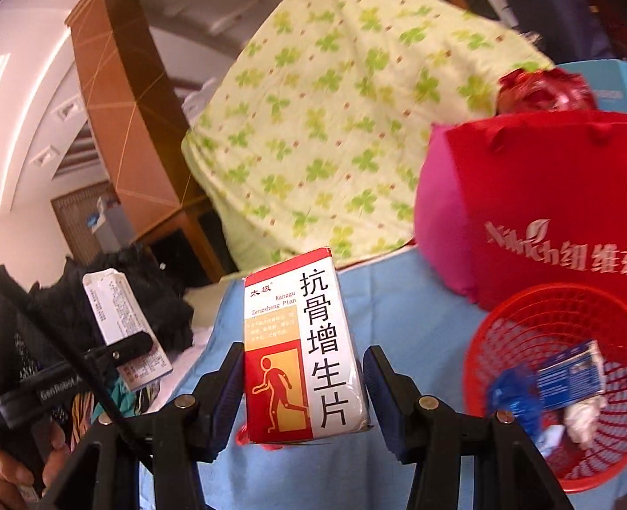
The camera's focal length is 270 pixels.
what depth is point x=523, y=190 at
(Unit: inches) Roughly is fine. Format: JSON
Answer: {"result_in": 9}
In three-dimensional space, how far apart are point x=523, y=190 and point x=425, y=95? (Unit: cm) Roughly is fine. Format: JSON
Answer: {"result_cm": 55}
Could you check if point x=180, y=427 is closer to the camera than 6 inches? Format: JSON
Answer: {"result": true}
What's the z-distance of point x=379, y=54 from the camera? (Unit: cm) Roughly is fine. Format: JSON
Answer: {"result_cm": 69}
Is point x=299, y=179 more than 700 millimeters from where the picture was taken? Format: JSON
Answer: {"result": true}
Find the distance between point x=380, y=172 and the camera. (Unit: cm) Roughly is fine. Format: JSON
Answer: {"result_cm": 100}
